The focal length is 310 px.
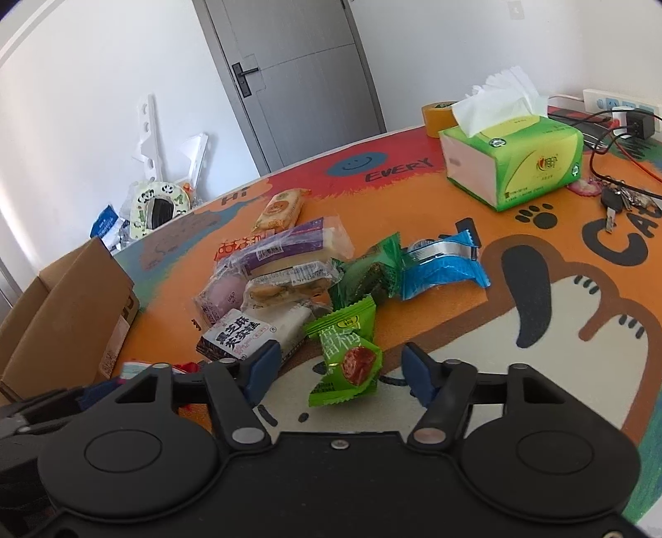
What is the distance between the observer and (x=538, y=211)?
23.2cm

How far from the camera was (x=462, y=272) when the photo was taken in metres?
0.184

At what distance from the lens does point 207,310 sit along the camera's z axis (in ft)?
0.641

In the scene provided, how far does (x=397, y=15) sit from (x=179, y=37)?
4.023 ft

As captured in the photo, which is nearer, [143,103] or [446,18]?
[446,18]

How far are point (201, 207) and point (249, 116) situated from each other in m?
1.381

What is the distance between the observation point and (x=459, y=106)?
9.73 inches

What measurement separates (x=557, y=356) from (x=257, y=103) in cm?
187.9

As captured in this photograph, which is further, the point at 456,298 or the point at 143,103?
the point at 143,103

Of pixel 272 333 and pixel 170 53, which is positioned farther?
pixel 170 53

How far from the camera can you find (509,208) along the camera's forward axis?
247 millimetres

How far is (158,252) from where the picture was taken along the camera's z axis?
0.423 m

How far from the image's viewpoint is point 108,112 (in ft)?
4.298

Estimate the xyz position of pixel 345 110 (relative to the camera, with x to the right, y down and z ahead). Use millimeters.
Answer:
(36, -1003, 1724)

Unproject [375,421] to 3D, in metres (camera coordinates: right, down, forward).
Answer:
(0.018, 0.074, 0.143)

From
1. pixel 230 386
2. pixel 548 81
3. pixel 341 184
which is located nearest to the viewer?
pixel 230 386

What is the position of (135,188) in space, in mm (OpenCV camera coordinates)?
(-1124, -470, 1389)

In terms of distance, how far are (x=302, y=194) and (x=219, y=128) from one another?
1602 mm

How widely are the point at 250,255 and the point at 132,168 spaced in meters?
1.933

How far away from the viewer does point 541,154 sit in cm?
21.6

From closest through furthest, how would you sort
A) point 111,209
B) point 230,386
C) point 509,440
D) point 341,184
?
1. point 509,440
2. point 230,386
3. point 341,184
4. point 111,209

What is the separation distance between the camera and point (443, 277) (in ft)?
0.612

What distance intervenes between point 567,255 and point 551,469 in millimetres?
200
